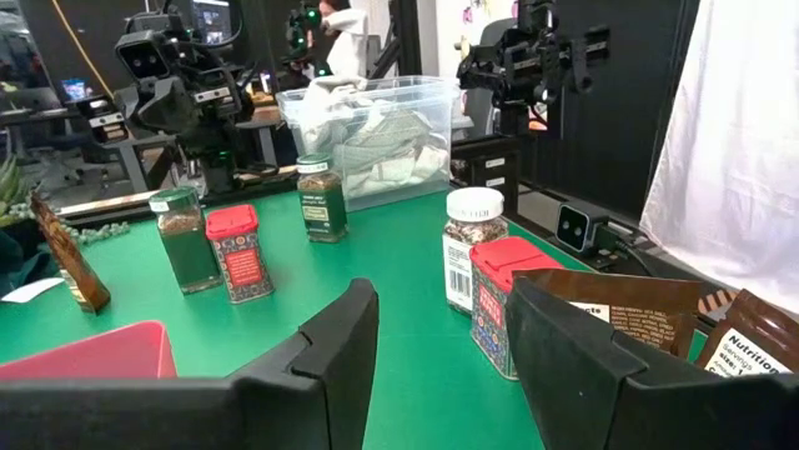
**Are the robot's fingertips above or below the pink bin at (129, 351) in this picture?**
above

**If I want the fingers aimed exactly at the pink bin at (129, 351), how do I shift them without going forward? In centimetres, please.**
left 20 cm, down 12 cm

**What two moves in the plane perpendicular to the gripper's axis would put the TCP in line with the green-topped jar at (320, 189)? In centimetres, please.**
left 12 cm, down 7 cm

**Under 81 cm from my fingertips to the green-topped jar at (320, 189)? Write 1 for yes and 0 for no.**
1

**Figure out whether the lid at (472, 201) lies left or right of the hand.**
right

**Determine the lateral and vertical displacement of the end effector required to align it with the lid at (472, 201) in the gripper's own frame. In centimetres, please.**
right 5 cm, down 4 cm

